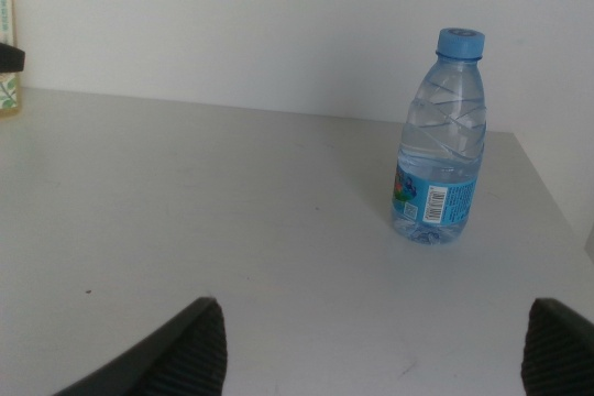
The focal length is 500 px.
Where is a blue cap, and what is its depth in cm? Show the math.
Position in the image: (460, 42)
Edge pixels: (438, 40), (482, 47)
Size in pixels = sqrt((482 - 438)^2 + (47 - 40)^2) = 45 px
True size: about 3.1 cm
Distance from the camera = focal length * true size / size in pixels = 500 * 3.1 / 45 = 34.4 cm
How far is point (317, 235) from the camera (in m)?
0.41
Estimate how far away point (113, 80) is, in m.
0.62
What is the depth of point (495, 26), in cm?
57.2
